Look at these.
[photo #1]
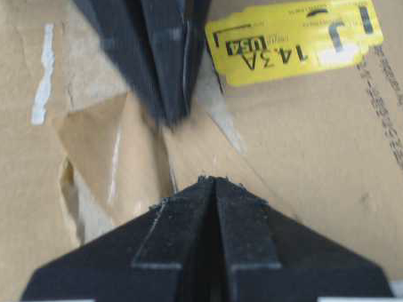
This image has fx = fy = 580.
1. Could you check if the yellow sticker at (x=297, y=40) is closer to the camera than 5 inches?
nope
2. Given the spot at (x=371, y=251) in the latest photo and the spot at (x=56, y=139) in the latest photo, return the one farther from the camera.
spot at (x=56, y=139) in the latest photo
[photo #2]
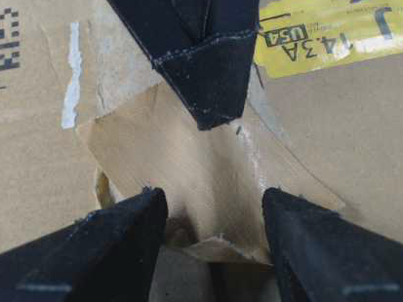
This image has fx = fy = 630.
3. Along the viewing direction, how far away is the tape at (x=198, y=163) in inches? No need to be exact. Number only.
7
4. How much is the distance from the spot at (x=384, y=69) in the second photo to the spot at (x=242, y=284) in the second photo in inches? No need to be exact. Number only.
3
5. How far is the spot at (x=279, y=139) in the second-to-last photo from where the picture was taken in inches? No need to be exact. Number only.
7
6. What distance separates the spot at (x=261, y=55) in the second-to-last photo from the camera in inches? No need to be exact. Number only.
8
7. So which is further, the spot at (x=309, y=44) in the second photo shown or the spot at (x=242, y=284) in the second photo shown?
spot at (x=309, y=44) in the second photo shown
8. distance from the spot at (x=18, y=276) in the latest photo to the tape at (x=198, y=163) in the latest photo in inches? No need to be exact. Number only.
4
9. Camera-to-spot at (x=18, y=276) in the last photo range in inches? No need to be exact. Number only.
3
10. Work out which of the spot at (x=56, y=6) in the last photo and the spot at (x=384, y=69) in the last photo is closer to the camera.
spot at (x=384, y=69) in the last photo
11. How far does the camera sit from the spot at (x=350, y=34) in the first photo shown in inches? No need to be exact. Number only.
8
